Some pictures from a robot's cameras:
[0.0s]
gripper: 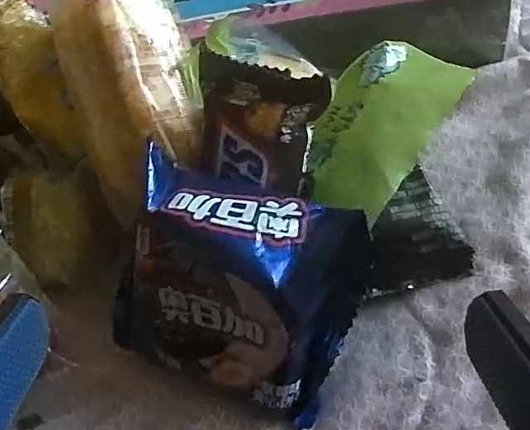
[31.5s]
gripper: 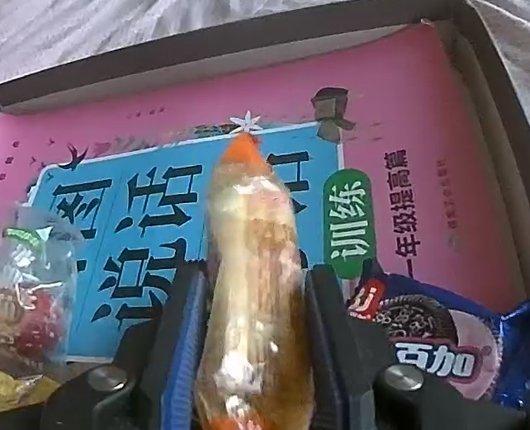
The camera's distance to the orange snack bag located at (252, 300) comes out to 0.108 m.
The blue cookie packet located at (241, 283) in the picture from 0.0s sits 0.117 m from the camera.
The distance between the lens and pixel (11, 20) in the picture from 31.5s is 0.410 m.
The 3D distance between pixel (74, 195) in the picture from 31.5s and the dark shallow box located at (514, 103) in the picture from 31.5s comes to 0.211 m.
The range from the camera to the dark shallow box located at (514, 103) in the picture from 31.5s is 0.173 m.
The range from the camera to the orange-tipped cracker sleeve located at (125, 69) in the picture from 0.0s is 0.146 m.
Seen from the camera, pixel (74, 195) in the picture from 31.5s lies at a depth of 0.251 m.
